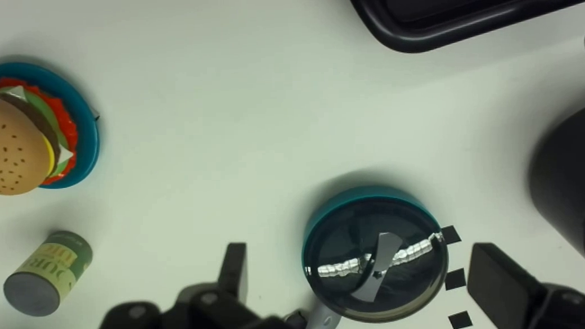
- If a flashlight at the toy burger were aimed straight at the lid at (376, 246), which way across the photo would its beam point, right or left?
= right
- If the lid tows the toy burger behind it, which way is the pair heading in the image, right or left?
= right
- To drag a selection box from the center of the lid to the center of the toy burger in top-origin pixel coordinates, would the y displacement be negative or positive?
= negative
